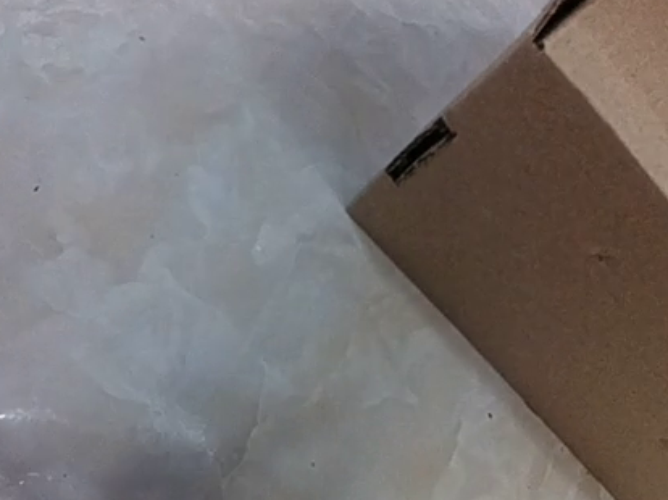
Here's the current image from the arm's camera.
From the camera, how far is pixel (97, 73)?
In camera coordinates, pixel (97, 73) has a depth of 14.9 cm.

How far does pixel (604, 329) lie from the point of view of this shot?
The distance between the lens and pixel (604, 329) is 11.9 cm.

What's the range from the camera to pixel (370, 18)?
From the lens, pixel (370, 18) is about 21.3 cm away.

Which is closer: pixel (312, 115), pixel (291, 352)?
Pixel (312, 115) and pixel (291, 352) differ in depth, and the closer of them is pixel (291, 352).

distance camera pixel (237, 87)
Seen from the camera, pixel (237, 87) lies at a depth of 16.9 cm.

Tell me if pixel (118, 316) is beyond 30 cm from the camera.
Nope

Let me check the distance from pixel (604, 329) to pixel (370, 18).
Going straight from pixel (604, 329) to pixel (370, 18) covers 15.2 cm.

